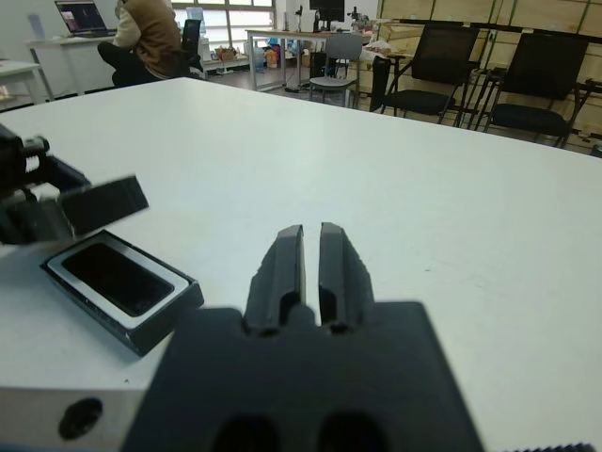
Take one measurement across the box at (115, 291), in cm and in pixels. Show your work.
Physical size ~ 5.2 cm
Endpoints: (94, 317), (148, 253)
Size in pixels = sqrt((148 - 94)**2 + (317 - 253)**2) = 84 px
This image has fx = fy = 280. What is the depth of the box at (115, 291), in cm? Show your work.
Distance = focal length * physical size / size in pixels = 280 * 5.2 / 84 = 17.3 cm
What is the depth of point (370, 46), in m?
2.265
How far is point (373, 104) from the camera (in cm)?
226.9
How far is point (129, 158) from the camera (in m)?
0.383
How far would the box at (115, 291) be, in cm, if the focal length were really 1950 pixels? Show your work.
Distance = focal length * physical size / size in pixels = 1950 * 5.2 / 84 = 120.7 cm
